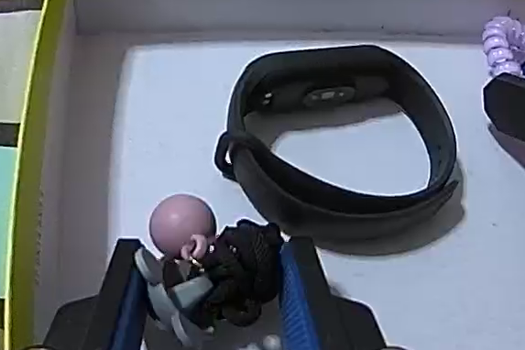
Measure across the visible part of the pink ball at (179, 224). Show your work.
Physical span ~ 1.5 cm
Endpoints: (149, 232), (214, 215)
Apparent span = sqrt((214 - 149)**2 + (232 - 215)**2) = 67 px
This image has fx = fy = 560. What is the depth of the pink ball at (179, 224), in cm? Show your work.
Depth = focal length * physical span / apparent span = 560 * 1.5 / 67 = 12.5 cm
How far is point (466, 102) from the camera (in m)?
0.172
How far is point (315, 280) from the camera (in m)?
0.100
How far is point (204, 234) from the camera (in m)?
0.119
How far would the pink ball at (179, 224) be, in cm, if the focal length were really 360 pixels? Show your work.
Depth = focal length * physical span / apparent span = 360 * 1.5 / 67 = 8.1 cm
